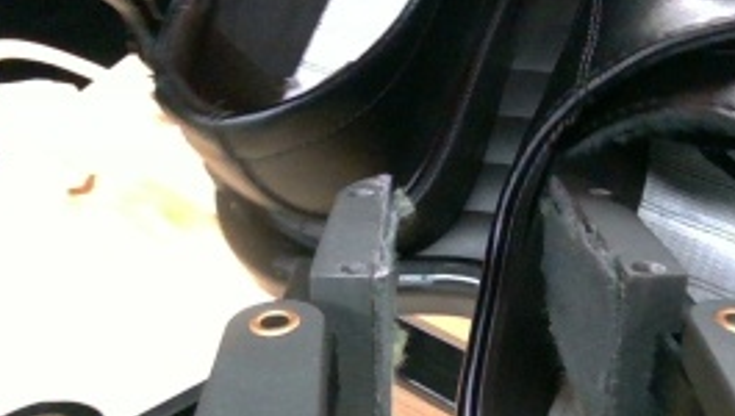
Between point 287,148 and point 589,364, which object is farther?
point 287,148

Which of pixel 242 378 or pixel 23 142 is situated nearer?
pixel 242 378

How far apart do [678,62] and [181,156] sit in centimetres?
38.4

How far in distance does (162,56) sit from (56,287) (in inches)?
10.52

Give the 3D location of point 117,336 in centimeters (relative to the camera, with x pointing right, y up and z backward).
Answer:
(-13.7, -7.1, -34.9)

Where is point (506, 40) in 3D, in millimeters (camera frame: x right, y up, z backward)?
(49, 59, -206)

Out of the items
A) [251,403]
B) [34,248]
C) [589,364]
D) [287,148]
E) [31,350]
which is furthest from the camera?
[34,248]

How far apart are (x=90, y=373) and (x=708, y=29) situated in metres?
0.34

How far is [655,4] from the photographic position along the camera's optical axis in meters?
0.10

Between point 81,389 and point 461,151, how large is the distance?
25.3 centimetres

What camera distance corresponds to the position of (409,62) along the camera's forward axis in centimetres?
15.3

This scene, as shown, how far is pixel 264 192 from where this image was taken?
0.17 meters

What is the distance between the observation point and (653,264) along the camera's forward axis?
74mm

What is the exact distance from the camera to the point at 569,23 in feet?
0.70

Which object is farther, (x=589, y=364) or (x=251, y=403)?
(x=589, y=364)

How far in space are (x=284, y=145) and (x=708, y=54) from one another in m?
0.10

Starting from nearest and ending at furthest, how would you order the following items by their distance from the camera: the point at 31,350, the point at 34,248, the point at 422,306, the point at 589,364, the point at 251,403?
the point at 251,403 < the point at 589,364 < the point at 422,306 < the point at 31,350 < the point at 34,248

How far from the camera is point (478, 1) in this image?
170mm

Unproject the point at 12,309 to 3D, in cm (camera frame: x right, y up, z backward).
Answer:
(-20.8, -5.9, -37.6)

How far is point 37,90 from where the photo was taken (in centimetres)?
38.4

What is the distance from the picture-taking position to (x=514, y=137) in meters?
0.21

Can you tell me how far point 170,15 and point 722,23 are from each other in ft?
0.47

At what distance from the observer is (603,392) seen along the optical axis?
0.08 metres
